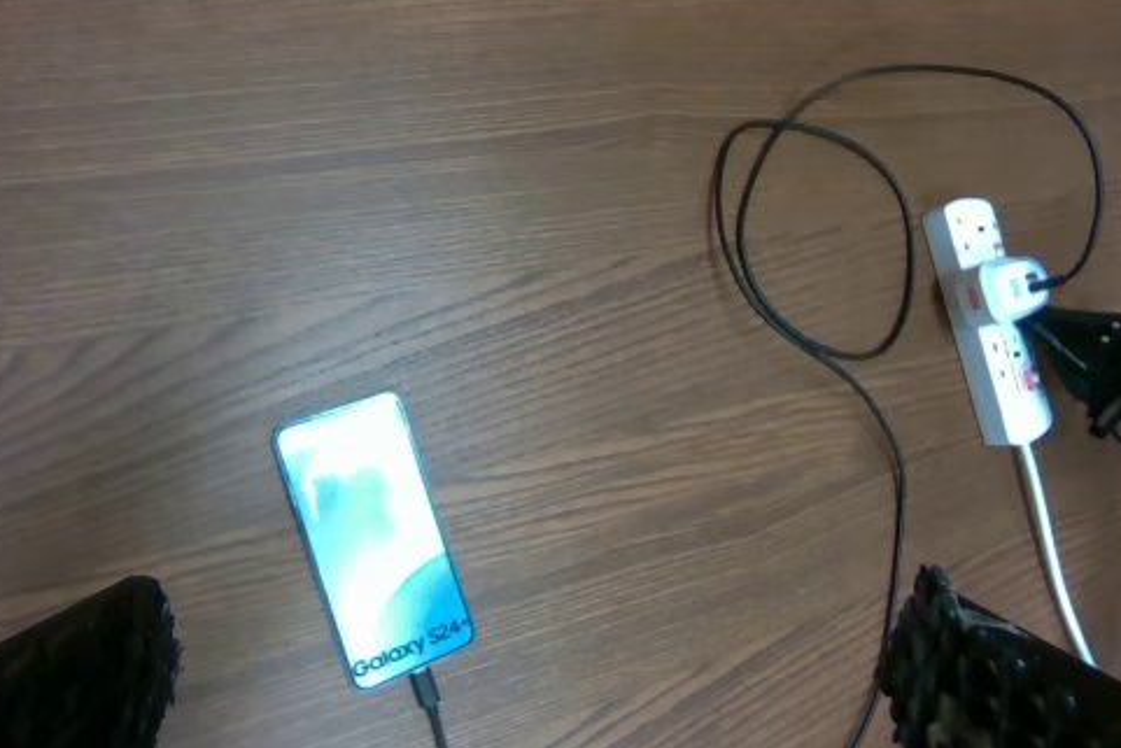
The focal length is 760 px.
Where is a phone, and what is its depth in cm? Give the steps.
Pixel: (348, 453)
Endpoints: (333, 411), (415, 669)
Size in the image = √((415 − 333)² + (669 − 411)²) = 271 px
True size ≈ 15.7 cm
Depth = focal length × true size / size in the image = 760 × 15.7 / 271 = 44.0 cm
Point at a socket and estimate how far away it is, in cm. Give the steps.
Pixel: (1012, 406)
Endpoints: (969, 199), (1036, 439)
Size in the image = √((1036 − 969)² + (439 − 199)²) = 249 px
True size ≈ 20.7 cm
Depth = focal length × true size / size in the image = 760 × 20.7 / 249 = 63.2 cm
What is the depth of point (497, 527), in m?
0.476
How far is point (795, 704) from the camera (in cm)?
53.7
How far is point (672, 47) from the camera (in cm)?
57.7
